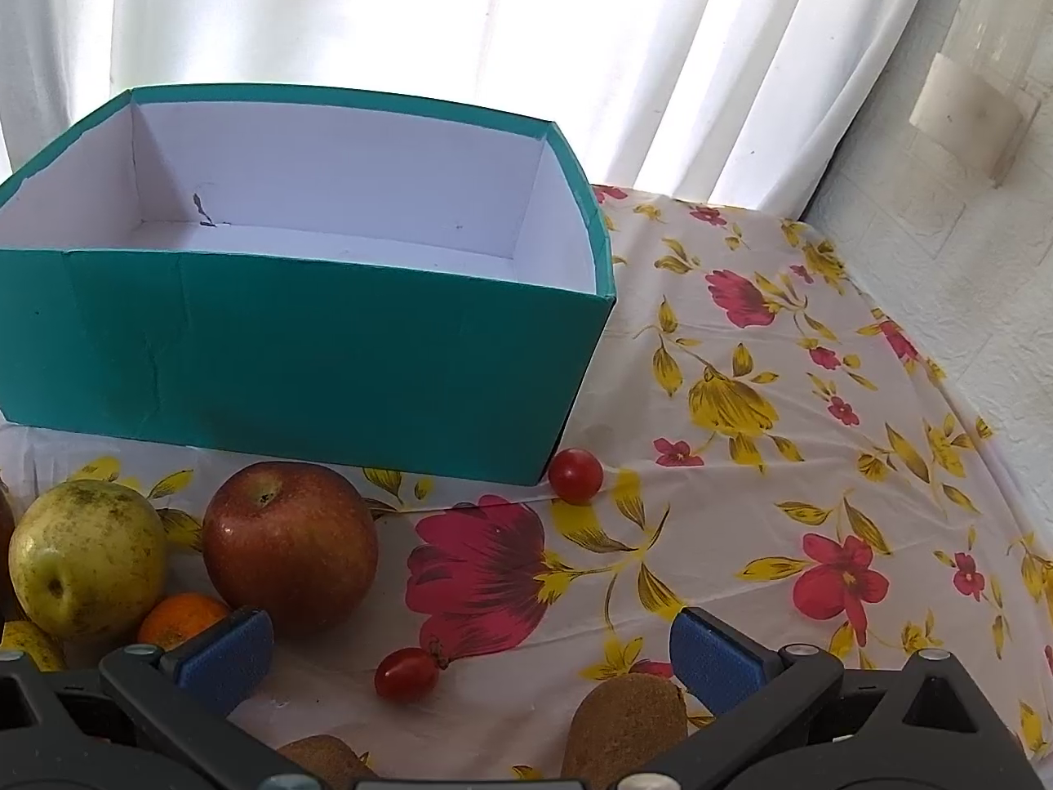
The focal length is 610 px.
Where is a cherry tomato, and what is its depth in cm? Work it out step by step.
Location: (407, 671)
Edges: (380, 663), (433, 689)
Size in pixels = sqrt((433 - 380)^2 + (689 - 663)^2) = 59 px
Physical size ≈ 2.1 cm
Depth = focal length * physical size / size in pixels = 610 * 2.1 / 59 = 21.7 cm
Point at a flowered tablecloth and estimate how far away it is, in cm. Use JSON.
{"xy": [787, 488], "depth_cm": 32.2}
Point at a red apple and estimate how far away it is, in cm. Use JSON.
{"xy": [290, 546], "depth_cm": 19.1}
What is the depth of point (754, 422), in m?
0.355
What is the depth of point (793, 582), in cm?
28.0
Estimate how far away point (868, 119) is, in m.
0.470
